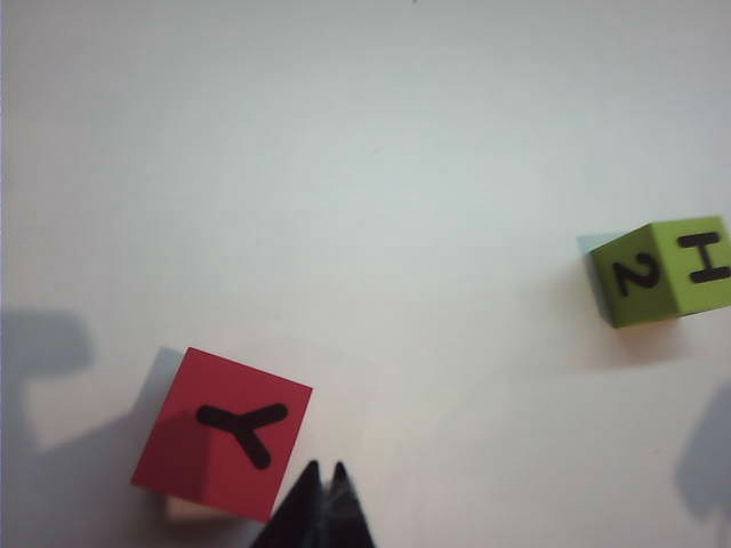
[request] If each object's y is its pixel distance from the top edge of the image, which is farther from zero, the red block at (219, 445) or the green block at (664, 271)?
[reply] the red block
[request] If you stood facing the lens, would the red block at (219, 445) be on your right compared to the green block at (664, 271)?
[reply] yes
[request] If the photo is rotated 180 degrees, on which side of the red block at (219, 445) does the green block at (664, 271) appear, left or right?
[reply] left
